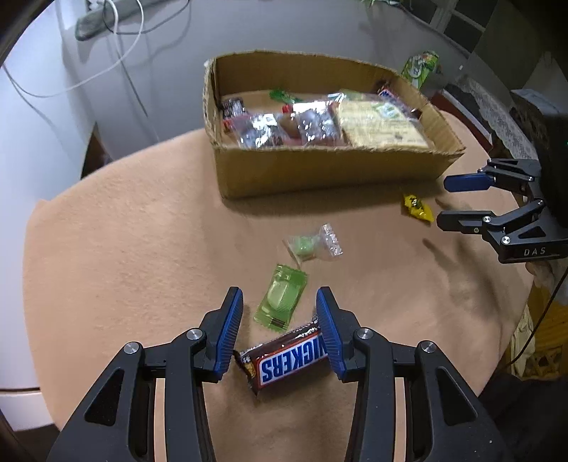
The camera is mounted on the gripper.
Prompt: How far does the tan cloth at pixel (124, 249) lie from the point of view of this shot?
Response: 14.4 cm

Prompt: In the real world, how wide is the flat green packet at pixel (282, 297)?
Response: 2.2 cm

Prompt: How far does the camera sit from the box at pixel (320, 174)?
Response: 15.4 cm

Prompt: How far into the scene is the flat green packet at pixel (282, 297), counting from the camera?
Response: 14.4 cm

